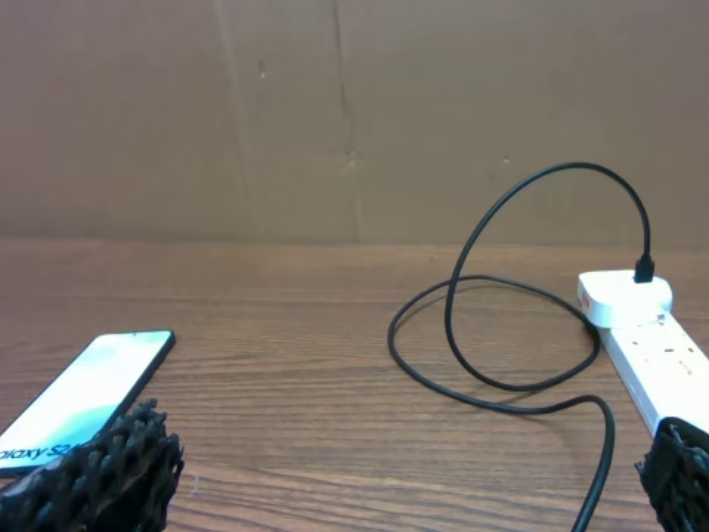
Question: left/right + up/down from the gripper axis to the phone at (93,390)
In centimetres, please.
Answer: left: 26.2cm and down: 17.8cm

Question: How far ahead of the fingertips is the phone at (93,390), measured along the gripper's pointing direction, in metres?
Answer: ~0.229m

